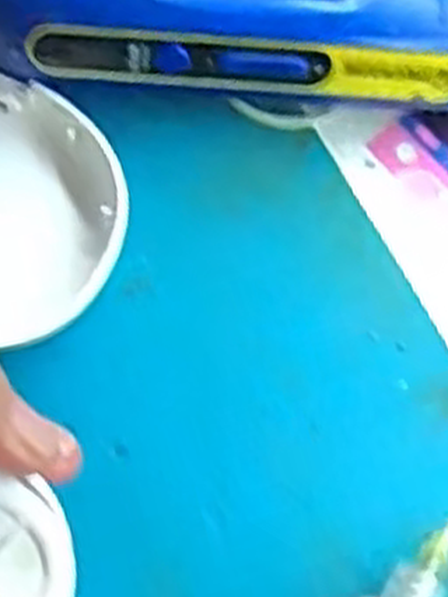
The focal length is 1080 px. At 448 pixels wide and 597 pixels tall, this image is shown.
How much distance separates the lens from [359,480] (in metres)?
0.232

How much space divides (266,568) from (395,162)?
0.100 metres

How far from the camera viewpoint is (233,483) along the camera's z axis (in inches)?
9.06

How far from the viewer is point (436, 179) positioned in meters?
0.261

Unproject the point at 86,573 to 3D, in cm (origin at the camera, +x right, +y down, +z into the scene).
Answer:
(-2.8, 5.7, 21.9)

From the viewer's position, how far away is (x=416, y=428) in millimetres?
236

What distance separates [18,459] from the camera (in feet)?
0.606

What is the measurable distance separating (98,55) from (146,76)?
0.037ft

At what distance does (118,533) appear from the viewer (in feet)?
0.733

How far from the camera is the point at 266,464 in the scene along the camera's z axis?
0.232 meters

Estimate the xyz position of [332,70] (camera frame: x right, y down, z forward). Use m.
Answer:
(0.023, -0.048, 0.236)

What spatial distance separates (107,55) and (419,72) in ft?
0.217

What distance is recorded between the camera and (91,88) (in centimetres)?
24.2

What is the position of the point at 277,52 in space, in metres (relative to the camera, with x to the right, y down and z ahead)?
(0.011, -0.052, 0.234)

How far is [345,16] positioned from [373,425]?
0.282 ft

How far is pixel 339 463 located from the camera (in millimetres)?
233
